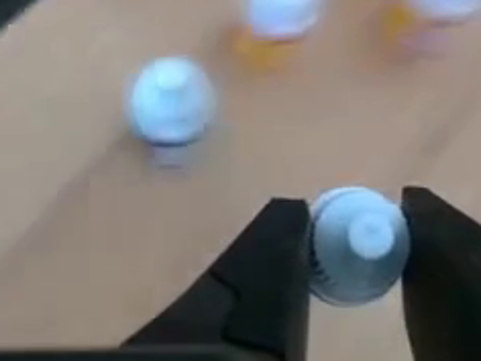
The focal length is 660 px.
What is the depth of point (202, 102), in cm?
15.0
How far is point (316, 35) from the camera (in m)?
0.19
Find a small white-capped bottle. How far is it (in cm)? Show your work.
Position in the image: (174, 98)
Endpoints: (141, 137), (205, 73)
Size in pixels = √((205 - 141)² + (137 - 73)²) = 91 px
Actual size ≈ 2.0 cm
Distance from the camera = focal length · actual size / size in pixels = 660 · 2.0 / 91 = 14.5 cm
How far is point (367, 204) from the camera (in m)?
0.09
